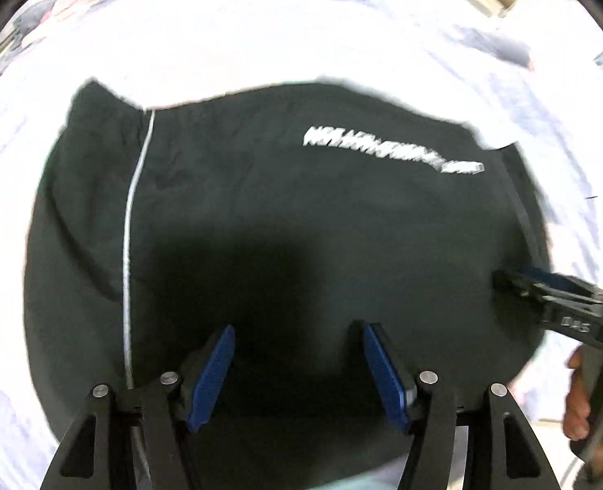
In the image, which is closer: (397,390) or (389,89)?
(397,390)

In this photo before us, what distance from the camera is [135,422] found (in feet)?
0.177

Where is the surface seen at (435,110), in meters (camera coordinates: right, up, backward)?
(0.220, 0.226, -0.334)

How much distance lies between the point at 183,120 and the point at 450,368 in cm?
23.3

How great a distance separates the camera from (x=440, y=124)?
7.59 inches

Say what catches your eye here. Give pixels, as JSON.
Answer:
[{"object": "black garment", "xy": [265, 226]}]

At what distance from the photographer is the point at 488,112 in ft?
1.358

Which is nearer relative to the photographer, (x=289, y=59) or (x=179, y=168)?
(x=179, y=168)

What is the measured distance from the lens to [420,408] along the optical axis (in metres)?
0.061

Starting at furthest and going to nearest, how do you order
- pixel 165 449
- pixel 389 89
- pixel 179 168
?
pixel 389 89 → pixel 179 168 → pixel 165 449

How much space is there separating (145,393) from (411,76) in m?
0.499

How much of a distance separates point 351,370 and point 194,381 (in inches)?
3.10

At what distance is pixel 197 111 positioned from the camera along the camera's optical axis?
0.135 metres

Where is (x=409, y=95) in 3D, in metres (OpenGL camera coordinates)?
(0.164, 0.232, -0.314)

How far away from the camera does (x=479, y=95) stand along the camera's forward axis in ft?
1.395

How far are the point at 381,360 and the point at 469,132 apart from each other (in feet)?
0.855

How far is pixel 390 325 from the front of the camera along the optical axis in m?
0.129

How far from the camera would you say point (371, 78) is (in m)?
0.277
